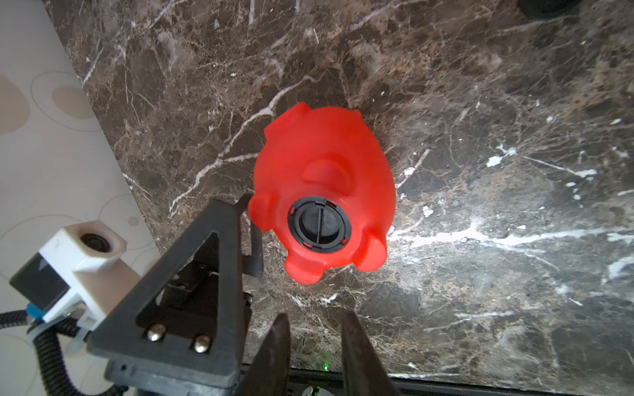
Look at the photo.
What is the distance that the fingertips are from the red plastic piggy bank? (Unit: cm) 6.4 cm
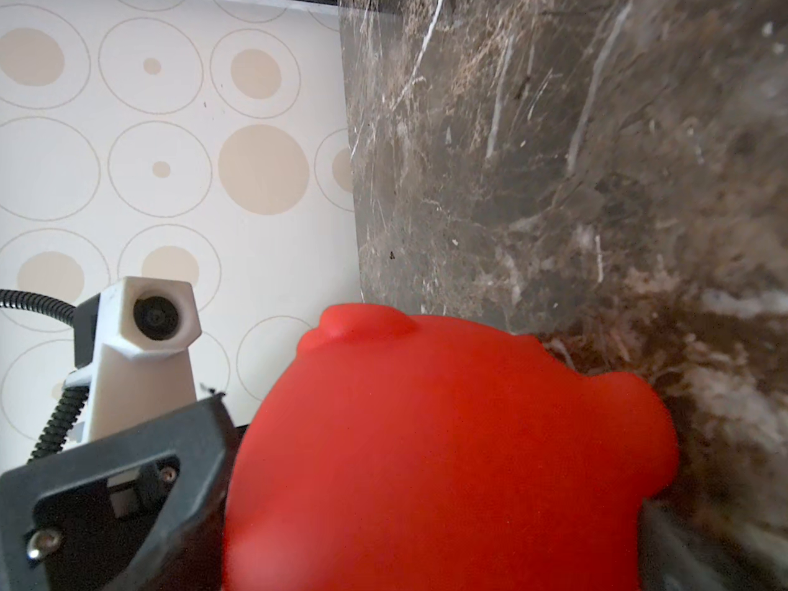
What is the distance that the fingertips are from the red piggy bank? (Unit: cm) 2.3 cm
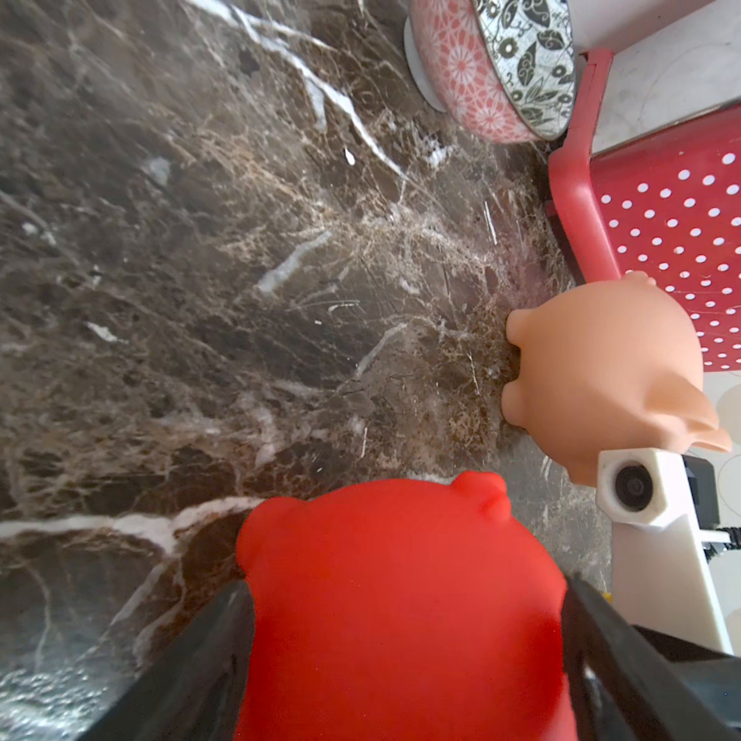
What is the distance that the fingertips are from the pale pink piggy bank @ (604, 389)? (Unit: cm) 17.2 cm
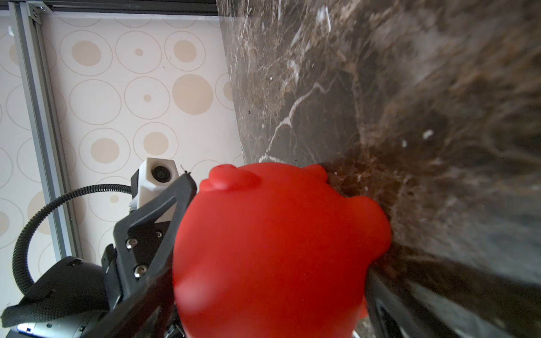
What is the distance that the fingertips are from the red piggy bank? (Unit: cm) 2.8 cm
